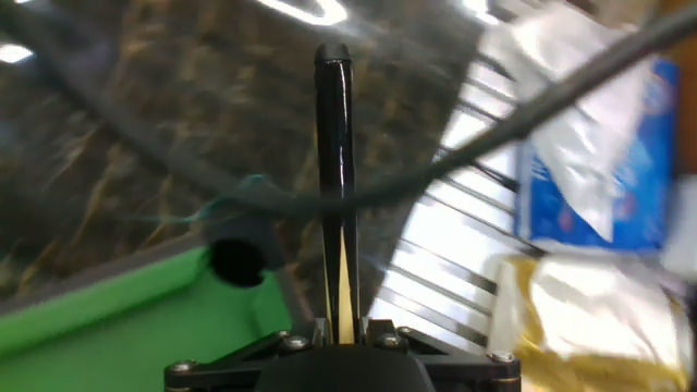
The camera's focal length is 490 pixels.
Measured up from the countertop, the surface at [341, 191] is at 21cm.
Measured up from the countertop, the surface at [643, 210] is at 5cm.
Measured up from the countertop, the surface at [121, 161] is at 0cm.
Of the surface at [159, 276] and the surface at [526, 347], the surface at [159, 276] is higher.
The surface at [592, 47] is 5cm above the countertop.
